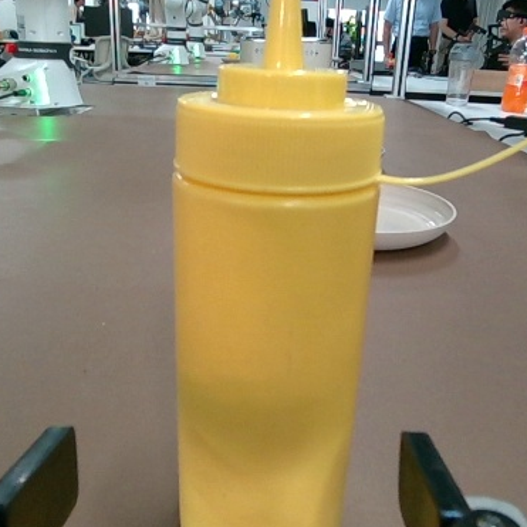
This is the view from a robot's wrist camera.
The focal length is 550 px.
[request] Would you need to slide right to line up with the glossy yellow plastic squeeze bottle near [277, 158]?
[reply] yes
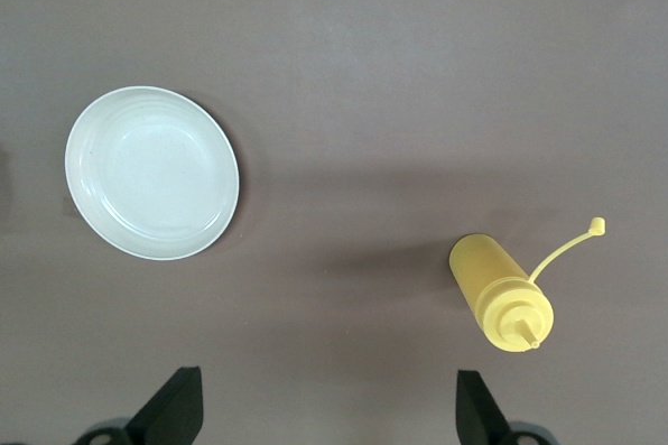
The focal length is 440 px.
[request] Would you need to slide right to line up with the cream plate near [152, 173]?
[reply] no
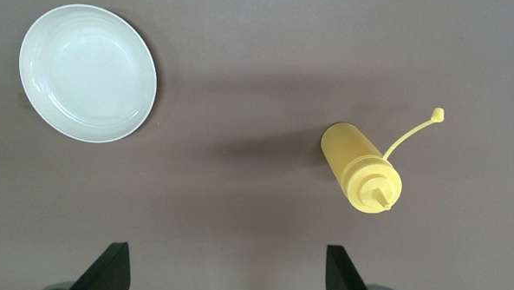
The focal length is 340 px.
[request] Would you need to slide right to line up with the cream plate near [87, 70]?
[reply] no
